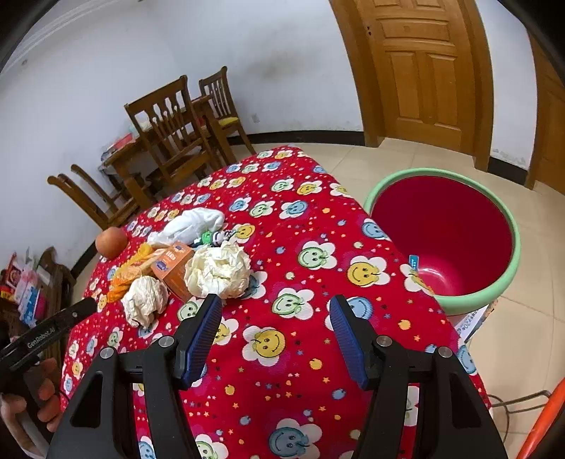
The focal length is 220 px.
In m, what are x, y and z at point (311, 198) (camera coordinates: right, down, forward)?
(0.045, -0.057, 0.281)

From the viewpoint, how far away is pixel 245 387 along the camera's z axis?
0.144m

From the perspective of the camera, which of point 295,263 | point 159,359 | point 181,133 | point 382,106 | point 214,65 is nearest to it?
point 159,359

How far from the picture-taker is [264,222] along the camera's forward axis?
27.9 centimetres

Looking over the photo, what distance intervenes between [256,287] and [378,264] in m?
0.119

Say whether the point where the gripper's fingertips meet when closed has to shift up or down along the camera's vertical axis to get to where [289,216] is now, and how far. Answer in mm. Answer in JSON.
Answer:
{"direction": "up", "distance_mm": 68}

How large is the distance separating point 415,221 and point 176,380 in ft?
1.386

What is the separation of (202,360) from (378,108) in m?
1.804

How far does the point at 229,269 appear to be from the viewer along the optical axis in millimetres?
188

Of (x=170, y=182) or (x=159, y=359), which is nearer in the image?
(x=159, y=359)

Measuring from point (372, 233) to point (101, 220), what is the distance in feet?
4.815

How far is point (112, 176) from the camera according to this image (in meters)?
1.760

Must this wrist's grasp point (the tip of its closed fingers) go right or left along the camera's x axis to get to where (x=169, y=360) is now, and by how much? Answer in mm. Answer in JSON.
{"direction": "left", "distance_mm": 40}

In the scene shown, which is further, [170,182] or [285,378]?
[170,182]

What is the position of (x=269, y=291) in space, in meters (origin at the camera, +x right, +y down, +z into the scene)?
(-0.007, 0.047, 0.205)

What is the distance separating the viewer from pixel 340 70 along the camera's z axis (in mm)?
1123

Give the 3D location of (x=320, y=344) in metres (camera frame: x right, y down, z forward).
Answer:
(0.033, 0.079, 0.153)

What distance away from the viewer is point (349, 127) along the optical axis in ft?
4.828

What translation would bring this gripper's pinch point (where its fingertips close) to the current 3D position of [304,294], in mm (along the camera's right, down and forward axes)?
(23, 10, 60)

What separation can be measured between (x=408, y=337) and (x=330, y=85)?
66.87 inches

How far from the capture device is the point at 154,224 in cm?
40.8

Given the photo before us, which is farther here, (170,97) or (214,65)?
(214,65)

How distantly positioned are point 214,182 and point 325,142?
1563mm

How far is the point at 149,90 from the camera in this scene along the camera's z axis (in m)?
1.709

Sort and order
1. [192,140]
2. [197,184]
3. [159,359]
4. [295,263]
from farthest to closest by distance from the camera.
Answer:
[192,140], [197,184], [295,263], [159,359]

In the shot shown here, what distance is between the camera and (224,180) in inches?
16.70

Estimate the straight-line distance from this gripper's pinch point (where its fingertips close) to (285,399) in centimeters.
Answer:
7.9
